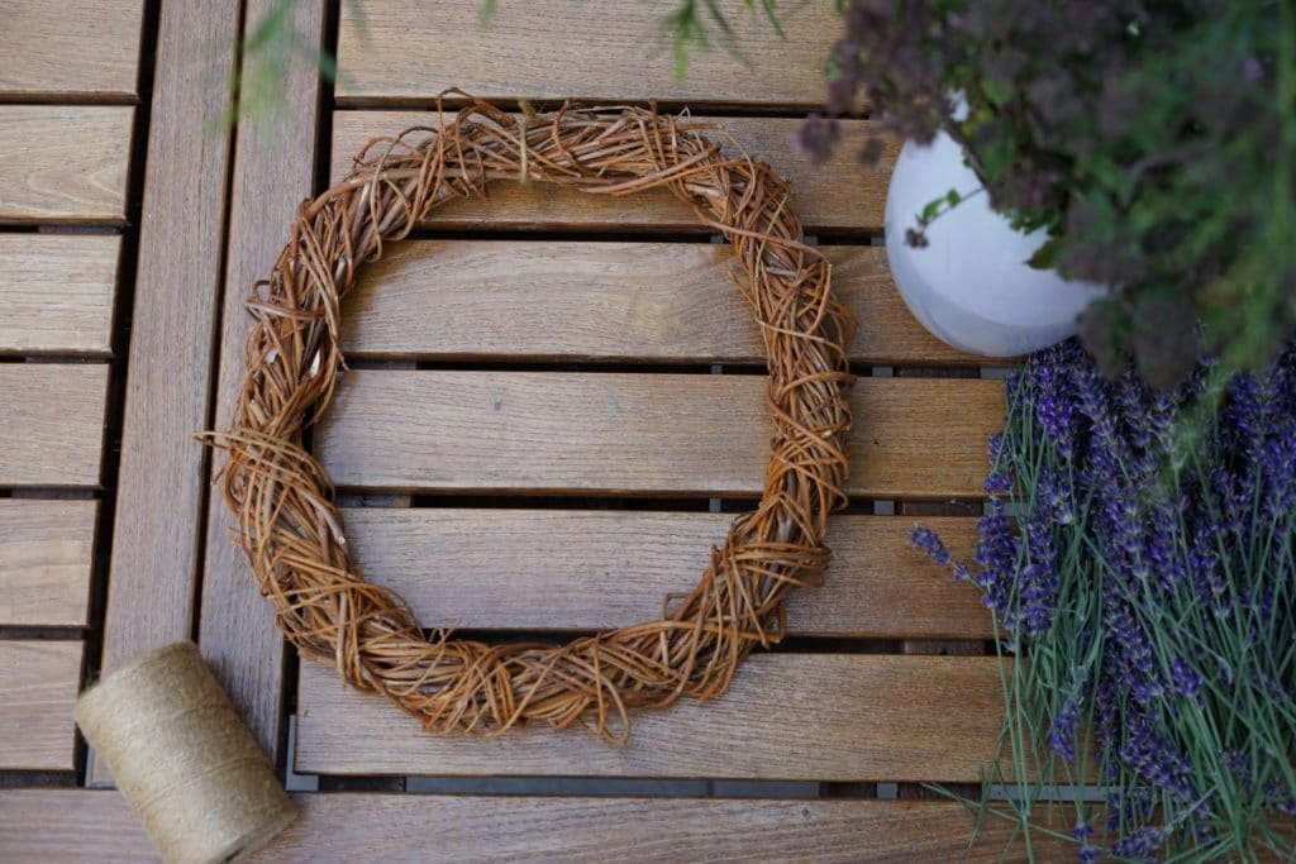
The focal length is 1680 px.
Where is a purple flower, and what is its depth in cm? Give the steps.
Location: (1156, 759)
Opposite edges: (1128, 720), (1190, 797)
Size in pixels = √((1190 − 1128)² + (797 − 720)²) = 99 px
Physical size ≈ 4.5 cm
Depth = focal length × physical size ÷ size in pixels = 1680 × 4.5 ÷ 99 = 76.4 cm
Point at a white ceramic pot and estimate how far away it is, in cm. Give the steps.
Location: (972, 263)
Opposite edges: (897, 162), (1042, 345)
Size in pixels = √((1042 − 897)² + (345 − 162)²) = 233 px
Physical size ≈ 10.6 cm
Depth = focal length × physical size ÷ size in pixels = 1680 × 10.6 ÷ 233 = 76.4 cm
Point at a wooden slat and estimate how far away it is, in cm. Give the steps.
Location: (701, 736)
Opposite edges: (298, 741), (1003, 710)
Size in pixels = √((1003 − 298)² + (741 − 710)²) = 706 px
Physical size ≈ 34.7 cm
Depth = focal length × physical size ÷ size in pixels = 1680 × 34.7 ÷ 706 = 82.6 cm
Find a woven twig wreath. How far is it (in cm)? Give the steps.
Location: (313, 371)
Opposite edges: (333, 660), (758, 163)
Size in pixels = √((758 − 333)² + (660 − 163)²) = 654 px
Physical size ≈ 31.9 cm
Depth = focal length × physical size ÷ size in pixels = 1680 × 31.9 ÷ 654 = 81.9 cm
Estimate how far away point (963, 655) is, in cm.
83.3
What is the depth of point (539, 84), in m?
0.88
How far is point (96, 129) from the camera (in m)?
0.88
